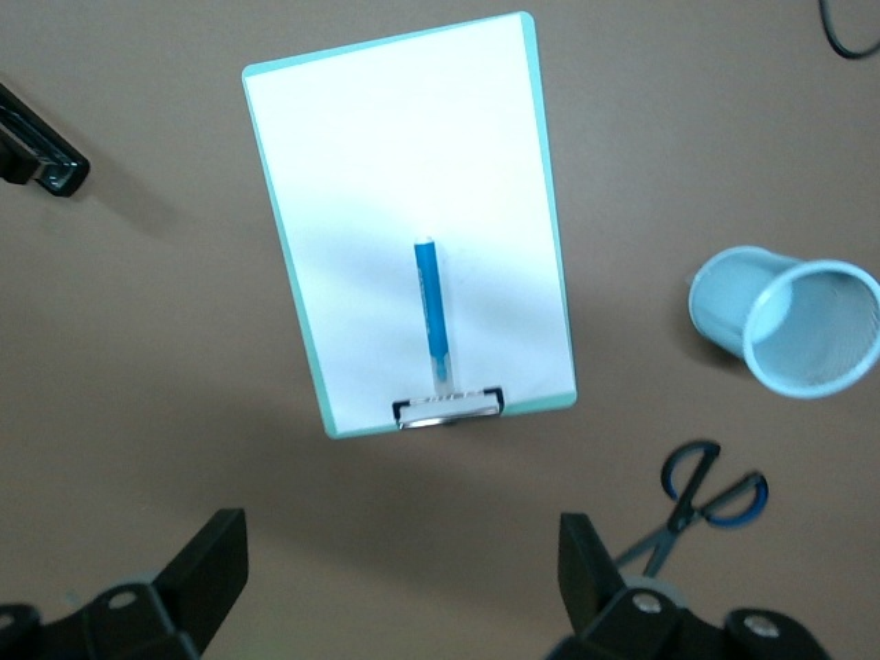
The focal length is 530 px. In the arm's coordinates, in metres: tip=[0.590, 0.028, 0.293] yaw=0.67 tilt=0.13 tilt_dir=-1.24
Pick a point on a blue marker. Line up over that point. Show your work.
Blue marker: pixel (433, 300)
Where the gripper would land: (440, 326)
Offset right in the picture ~ -0.005 m
Offset up in the picture ~ 0.022 m
Picture right, in the arm's axes = (cos(yaw), sin(yaw)) = (cos(0.67), sin(0.67)) = (0.784, 0.621)
Picture up, in the arm's axes = (-sin(yaw), cos(yaw)) = (-0.621, 0.784)
Move = offset right * picture right + offset up * picture up = -0.005 * (0.784, 0.621) + 0.022 * (-0.621, 0.784) = (-0.018, 0.014) m
Goal = tip + move = (0.590, 0.028) + (-0.018, 0.014) = (0.572, 0.042) m
Distance to move = sqrt((-0.018)**2 + 0.014**2) = 0.023 m
Lined up to begin with (within 0.02 m)? 0.023 >= 0.02, so no
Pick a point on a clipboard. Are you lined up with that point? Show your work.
Clipboard: pixel (413, 222)
Where the gripper would land: (440, 326)
Offset right in the picture ~ -0.022 m
Offset up in the picture ~ 0.084 m
Picture right, in the arm's axes = (cos(yaw), sin(yaw)) = (cos(0.67), sin(0.67)) = (0.784, 0.621)
Picture up, in the arm's axes = (-sin(yaw), cos(yaw)) = (-0.621, 0.784)
Move = offset right * picture right + offset up * picture up = -0.022 * (0.784, 0.621) + 0.084 * (-0.621, 0.784) = (-0.069, 0.052) m
Goal = tip + move = (0.590, 0.028) + (-0.069, 0.052) = (0.521, 0.080) m
Distance to move = sqrt((-0.069)**2 + 0.052**2) = 0.086 m
Lined up (within 0.02 m)? 0.086 >= 0.02, so no
